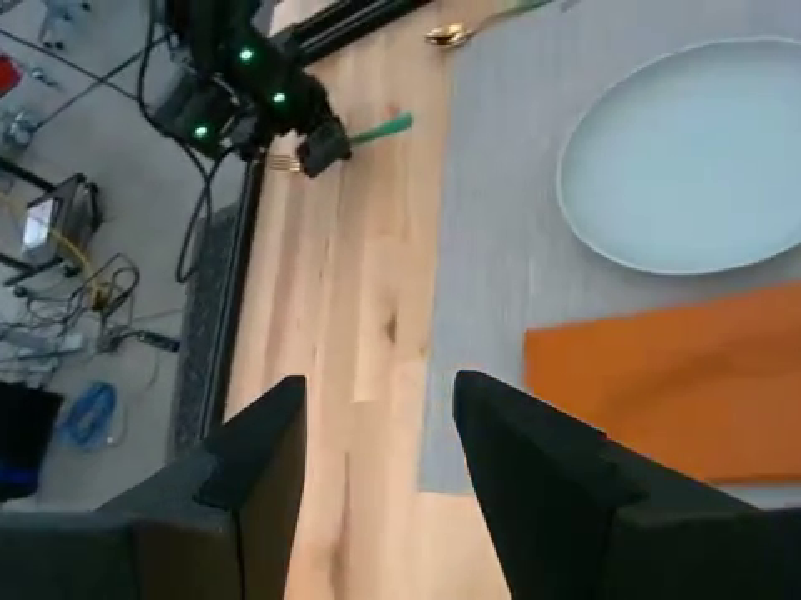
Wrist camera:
Query: How much up-down offset separates the plate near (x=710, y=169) from the TCP's approach line in the tool frame?
Result: Move 1.4 centimetres up.
Query: Is the plate beyond where the jaws end up after a 60 centimetres advance along their pointing direction? Write 1 for yes and 0 for no.
Result: 0
Query: How much left-right adjustment before the fingers are lined up with the plate?
Result: Estimate: 27.8 centimetres to the right.
